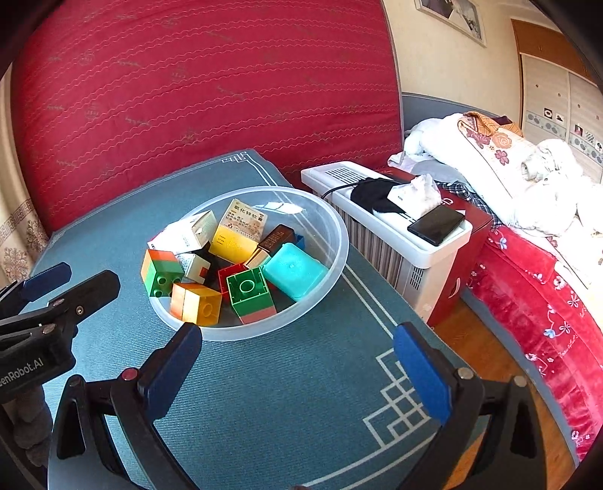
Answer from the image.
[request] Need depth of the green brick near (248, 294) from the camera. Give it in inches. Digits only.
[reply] 7.1
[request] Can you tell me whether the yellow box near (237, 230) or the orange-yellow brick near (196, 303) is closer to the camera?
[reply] orange-yellow brick
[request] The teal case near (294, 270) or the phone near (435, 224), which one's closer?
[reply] teal case
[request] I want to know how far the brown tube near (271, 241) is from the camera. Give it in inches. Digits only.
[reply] 8.6
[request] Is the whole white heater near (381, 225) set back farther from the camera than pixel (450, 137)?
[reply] Nope
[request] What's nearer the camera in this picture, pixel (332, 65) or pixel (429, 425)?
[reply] pixel (429, 425)
